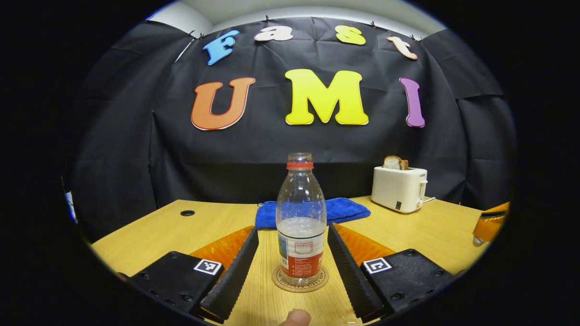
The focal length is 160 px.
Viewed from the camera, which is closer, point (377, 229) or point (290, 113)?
point (377, 229)

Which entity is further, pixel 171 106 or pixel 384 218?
pixel 171 106

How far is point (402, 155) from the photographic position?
0.573 metres

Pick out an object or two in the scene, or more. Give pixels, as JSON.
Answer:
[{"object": "water bottle", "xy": [300, 228]}]

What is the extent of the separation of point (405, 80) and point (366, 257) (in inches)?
35.94

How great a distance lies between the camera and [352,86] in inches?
21.63

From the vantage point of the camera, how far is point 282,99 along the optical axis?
54.7 cm

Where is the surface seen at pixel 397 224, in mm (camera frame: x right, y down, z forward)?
(288, 189, 311)

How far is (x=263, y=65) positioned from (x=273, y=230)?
726 mm

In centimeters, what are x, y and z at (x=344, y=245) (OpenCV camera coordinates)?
(4.4, 7.6, 10.3)

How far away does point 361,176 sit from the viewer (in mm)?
572

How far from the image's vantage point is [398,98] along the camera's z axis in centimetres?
55.0

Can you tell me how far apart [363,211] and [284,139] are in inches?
14.85

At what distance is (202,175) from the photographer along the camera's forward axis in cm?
54.3

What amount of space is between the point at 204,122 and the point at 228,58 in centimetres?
41.3

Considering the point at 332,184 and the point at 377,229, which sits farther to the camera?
the point at 332,184

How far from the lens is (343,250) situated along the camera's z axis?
0.095 metres

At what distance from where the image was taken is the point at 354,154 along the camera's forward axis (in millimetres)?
555
